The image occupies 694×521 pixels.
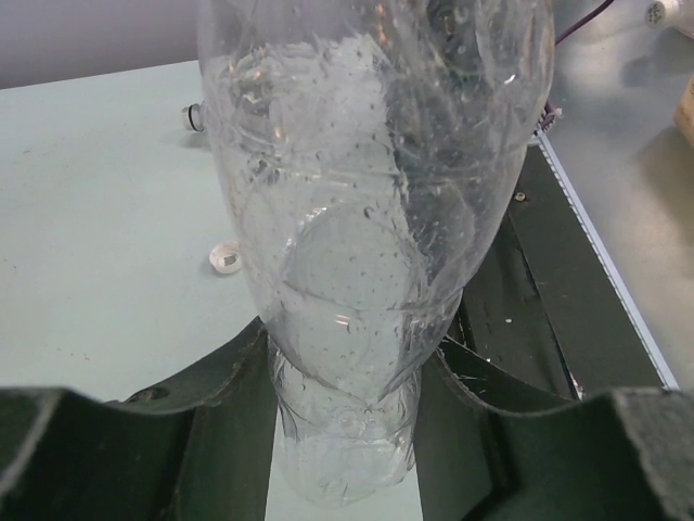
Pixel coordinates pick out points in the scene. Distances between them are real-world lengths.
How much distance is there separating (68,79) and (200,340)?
551 millimetres

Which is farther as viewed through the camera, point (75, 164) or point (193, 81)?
point (193, 81)

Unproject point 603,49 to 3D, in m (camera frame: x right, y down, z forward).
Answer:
(0.317, -0.269, 0.527)

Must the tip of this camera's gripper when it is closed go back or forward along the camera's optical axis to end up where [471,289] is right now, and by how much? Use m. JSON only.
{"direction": "forward", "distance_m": 0.195}

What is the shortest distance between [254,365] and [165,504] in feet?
0.129

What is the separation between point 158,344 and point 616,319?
36.2cm

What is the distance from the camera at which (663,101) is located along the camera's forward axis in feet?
1.494

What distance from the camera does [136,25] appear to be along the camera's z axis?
2.122 feet

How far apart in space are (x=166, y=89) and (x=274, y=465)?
533mm

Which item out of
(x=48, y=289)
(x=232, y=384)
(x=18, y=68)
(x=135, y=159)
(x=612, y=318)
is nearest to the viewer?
(x=232, y=384)

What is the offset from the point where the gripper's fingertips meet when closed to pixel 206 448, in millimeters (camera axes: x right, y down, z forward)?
(-21, 11, -83)

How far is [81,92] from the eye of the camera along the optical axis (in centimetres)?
61.8

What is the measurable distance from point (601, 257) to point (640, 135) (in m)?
0.173

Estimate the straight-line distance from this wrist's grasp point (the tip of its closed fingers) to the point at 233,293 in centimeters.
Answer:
24.6

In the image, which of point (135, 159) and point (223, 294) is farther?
point (135, 159)

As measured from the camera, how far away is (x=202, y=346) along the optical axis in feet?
1.138

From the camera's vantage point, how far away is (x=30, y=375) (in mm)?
349

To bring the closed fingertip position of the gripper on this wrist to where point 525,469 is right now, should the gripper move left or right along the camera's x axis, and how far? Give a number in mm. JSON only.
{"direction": "right", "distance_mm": 25}

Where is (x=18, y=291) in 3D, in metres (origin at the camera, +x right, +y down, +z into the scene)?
(-0.320, 0.027, 0.405)

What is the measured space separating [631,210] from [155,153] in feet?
1.678

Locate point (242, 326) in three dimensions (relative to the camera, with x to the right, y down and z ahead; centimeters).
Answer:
(-9.0, 5.2, 35.4)

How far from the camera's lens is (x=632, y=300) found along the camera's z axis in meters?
0.324

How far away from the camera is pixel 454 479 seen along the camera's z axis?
79mm

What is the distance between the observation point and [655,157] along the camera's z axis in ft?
1.341

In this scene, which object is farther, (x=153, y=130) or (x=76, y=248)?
(x=153, y=130)

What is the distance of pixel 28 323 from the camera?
381 mm

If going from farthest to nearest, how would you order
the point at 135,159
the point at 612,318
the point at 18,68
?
1. the point at 18,68
2. the point at 135,159
3. the point at 612,318
